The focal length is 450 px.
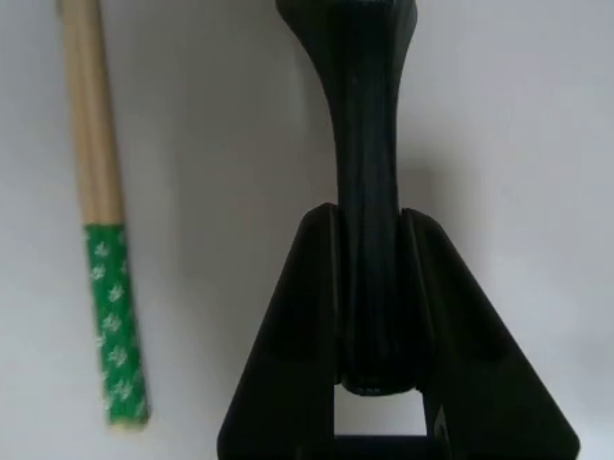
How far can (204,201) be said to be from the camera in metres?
0.167

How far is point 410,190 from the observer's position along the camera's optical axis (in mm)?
164

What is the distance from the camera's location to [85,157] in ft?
0.522

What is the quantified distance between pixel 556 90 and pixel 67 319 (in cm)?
19.9

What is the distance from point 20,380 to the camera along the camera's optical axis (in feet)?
0.562

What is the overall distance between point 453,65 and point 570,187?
6.4 cm

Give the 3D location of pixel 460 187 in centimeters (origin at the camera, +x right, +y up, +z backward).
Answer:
(5.8, 1.6, -16.6)

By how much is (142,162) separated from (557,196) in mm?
156

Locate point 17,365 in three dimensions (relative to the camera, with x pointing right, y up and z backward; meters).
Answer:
(-0.106, -0.050, -0.171)

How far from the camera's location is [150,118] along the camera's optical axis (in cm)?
16.5

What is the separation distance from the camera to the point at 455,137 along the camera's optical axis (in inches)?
6.45

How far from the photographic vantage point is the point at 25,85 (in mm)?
163

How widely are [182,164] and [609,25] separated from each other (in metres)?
0.162

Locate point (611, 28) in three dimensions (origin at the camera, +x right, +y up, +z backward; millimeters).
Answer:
(110, 73, -156)

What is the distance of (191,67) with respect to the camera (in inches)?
6.34

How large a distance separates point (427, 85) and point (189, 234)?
10.2cm

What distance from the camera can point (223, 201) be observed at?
166 mm

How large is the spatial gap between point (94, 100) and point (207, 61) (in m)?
0.040
